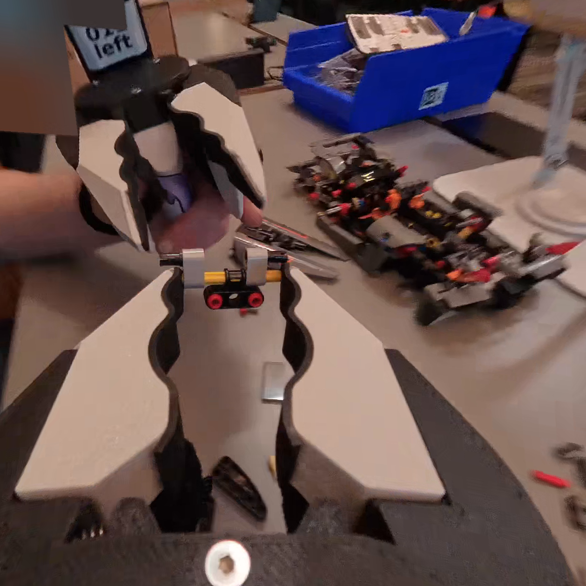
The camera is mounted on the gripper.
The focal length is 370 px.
Is distance camera to point [513, 388] smaller than 600 mm? Yes or no?
Yes
Guess how far point [91, 389] is from the lens. [mm] Just the number.
74
Please identify which of point [0, 155] and point [437, 265] is nearest the camera.
point [437, 265]
Is the camera more than 100 mm away from point [494, 340]? Yes or no?
Yes
I'd like the distance from the camera to point [435, 377]. [mm] Just the number.
282
